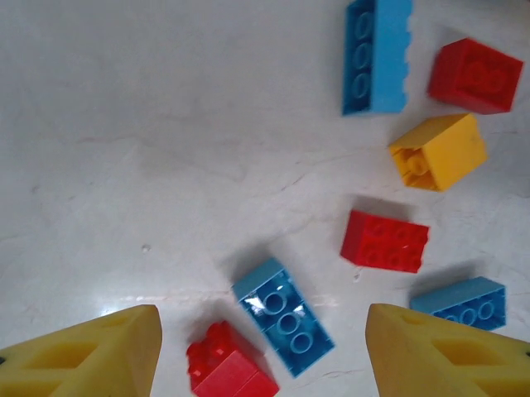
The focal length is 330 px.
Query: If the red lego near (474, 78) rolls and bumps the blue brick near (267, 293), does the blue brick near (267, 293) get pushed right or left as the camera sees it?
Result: Left
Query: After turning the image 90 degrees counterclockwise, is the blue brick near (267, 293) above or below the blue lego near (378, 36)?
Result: Below
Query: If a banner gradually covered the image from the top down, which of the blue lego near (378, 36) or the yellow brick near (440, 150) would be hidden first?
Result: The blue lego
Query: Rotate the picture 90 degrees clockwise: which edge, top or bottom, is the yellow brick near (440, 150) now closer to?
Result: Bottom
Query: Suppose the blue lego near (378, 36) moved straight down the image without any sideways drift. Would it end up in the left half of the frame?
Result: No
